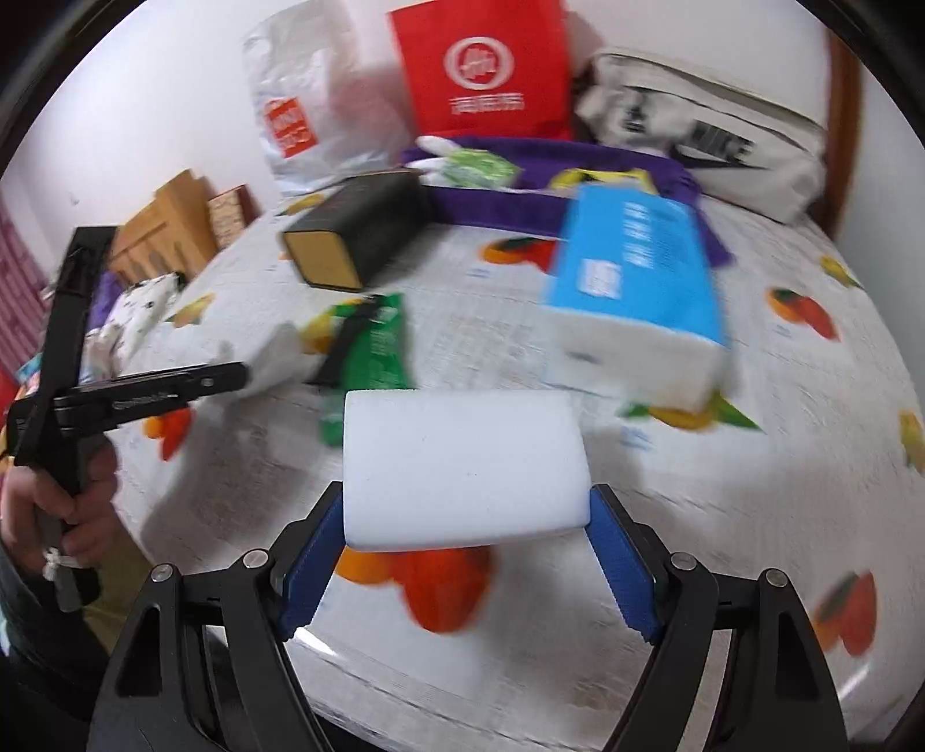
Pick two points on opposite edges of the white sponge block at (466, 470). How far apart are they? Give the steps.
Real span ≈ 5.0 cm
Opposite edges: (466, 391), (466, 546)
Apparent span = 546 − 391 = 155 px
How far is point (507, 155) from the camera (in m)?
0.410
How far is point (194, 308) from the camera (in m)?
0.330
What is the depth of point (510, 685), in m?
0.106
